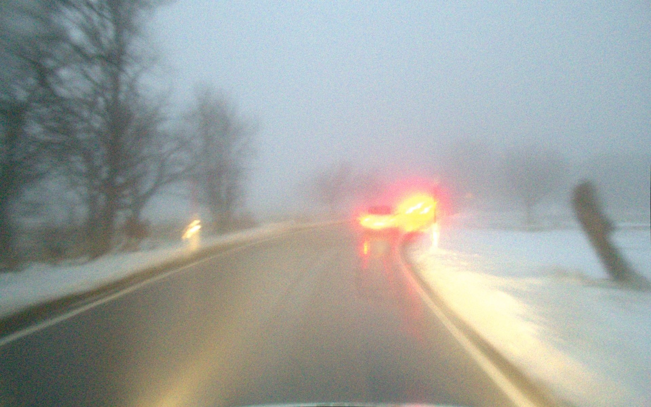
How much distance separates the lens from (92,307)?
7741 mm

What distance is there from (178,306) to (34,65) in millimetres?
5540

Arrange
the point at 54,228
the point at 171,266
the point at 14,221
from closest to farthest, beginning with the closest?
the point at 171,266 < the point at 14,221 < the point at 54,228

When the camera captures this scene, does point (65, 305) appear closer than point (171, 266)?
Yes

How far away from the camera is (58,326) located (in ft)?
21.6

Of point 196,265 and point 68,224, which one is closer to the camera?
point 196,265

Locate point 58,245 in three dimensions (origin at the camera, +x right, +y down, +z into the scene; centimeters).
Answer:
(-871, 139, 1752)

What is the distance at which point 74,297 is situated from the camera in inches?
336

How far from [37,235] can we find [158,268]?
6.87m

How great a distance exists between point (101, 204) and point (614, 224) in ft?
40.6

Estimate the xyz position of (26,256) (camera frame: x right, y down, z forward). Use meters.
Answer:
(-8.70, 1.52, 15.66)

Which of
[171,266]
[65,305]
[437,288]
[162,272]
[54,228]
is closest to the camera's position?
[65,305]

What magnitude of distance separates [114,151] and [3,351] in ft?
35.4

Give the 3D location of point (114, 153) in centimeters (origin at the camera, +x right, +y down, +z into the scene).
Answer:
(-734, -153, 1859)

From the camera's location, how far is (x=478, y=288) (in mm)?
8911

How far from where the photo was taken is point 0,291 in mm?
10034

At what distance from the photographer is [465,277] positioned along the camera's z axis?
32.5 ft

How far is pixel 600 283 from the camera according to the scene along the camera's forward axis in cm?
1017

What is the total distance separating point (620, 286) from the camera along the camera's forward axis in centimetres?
996

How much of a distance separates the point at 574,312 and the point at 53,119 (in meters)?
10.4

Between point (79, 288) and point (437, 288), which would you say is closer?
point (79, 288)

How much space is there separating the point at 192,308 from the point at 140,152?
40.8 feet

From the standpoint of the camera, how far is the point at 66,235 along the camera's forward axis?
57.9 feet
